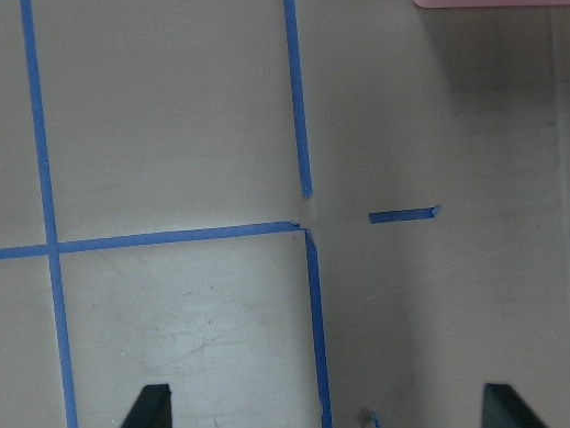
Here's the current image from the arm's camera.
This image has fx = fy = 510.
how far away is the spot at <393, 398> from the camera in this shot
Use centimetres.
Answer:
48.5 centimetres from the camera.
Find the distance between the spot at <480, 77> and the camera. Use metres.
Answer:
Roughly 0.467 metres.
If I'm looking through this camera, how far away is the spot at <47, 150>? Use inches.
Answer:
Somewhere near 18.7 inches.
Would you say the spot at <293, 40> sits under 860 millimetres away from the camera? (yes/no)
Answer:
Yes.
